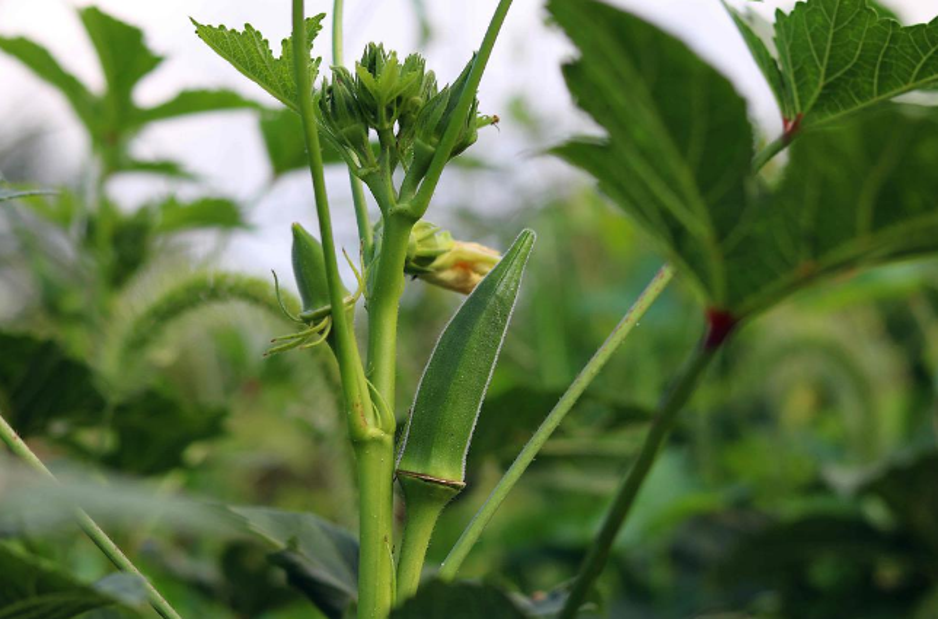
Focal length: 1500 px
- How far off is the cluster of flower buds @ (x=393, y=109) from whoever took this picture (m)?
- 0.497 metres
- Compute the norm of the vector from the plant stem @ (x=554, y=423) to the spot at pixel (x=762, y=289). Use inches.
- 3.4 inches
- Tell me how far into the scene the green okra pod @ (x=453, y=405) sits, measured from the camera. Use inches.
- 19.9 inches
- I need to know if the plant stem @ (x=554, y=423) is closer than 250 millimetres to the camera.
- nope
